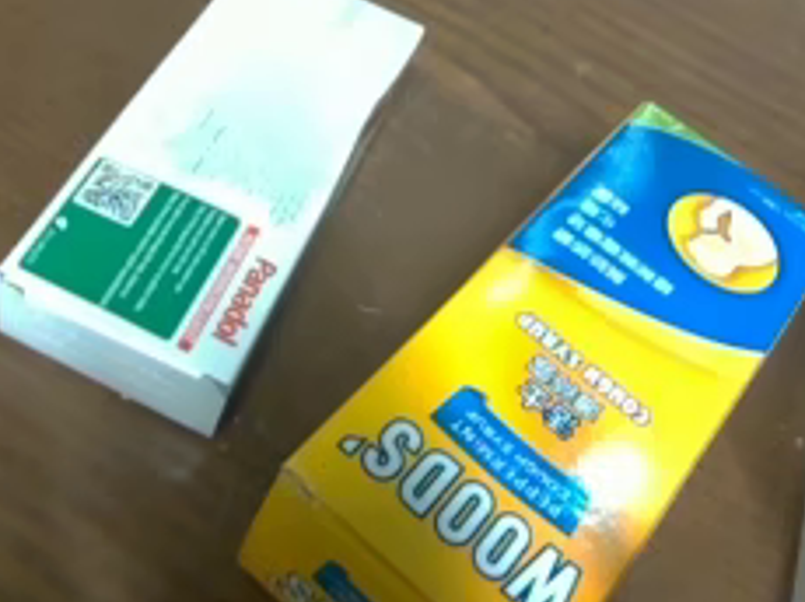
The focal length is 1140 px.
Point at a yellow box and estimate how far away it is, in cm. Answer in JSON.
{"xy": [470, 502], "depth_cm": 19.8}
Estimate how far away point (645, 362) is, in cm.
22.5
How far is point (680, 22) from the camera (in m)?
0.372
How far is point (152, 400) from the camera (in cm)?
23.4
